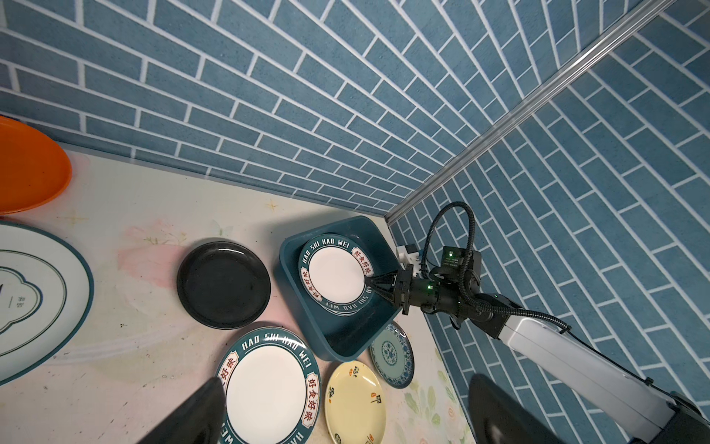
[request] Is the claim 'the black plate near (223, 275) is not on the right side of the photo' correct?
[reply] yes
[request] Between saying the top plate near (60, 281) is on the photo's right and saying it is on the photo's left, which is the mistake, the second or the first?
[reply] the first
